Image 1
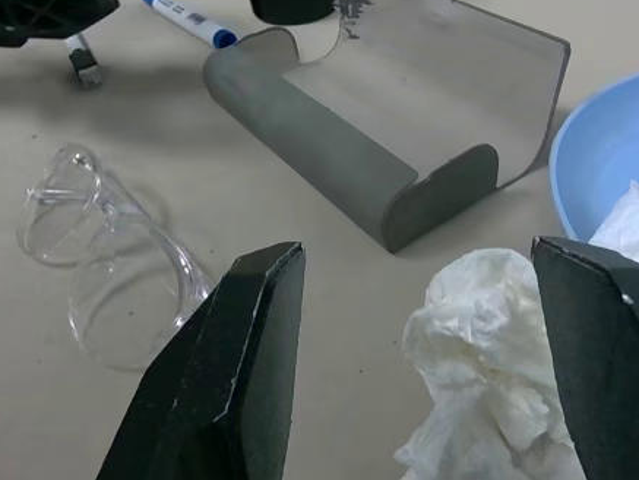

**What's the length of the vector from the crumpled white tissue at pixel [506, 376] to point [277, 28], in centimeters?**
About 24.7 cm.

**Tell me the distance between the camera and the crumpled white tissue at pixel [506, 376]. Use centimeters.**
About 11.7 cm.

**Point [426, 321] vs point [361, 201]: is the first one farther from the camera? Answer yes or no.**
No.

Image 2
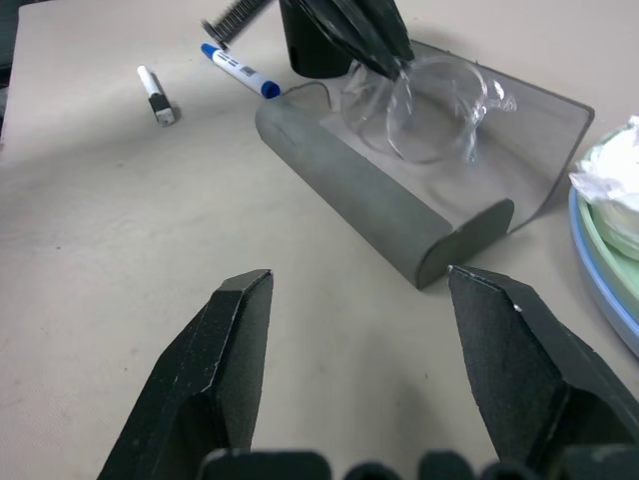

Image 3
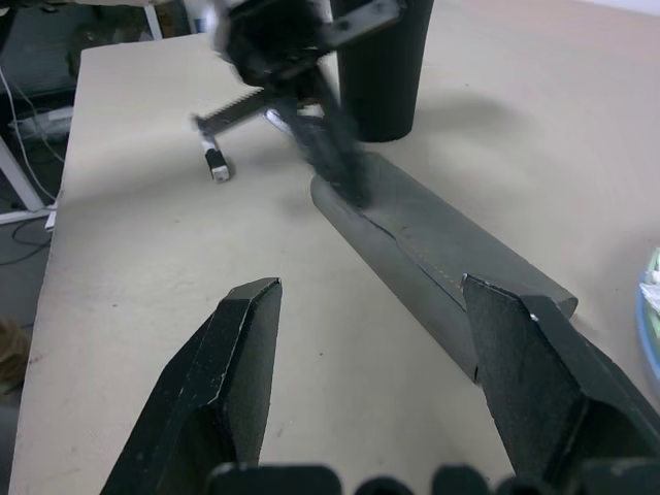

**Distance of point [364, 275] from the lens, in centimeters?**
About 17.8 cm.

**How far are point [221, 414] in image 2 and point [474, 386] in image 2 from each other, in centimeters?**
About 5.6 cm.

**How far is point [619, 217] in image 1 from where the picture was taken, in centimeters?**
About 14.9 cm.

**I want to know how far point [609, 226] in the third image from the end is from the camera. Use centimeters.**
About 14.8 cm.

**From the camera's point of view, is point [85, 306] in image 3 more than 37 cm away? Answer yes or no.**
No.

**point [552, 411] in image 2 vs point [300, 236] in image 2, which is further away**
Point [300, 236] in image 2.

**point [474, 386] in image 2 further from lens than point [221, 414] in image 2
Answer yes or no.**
Yes.

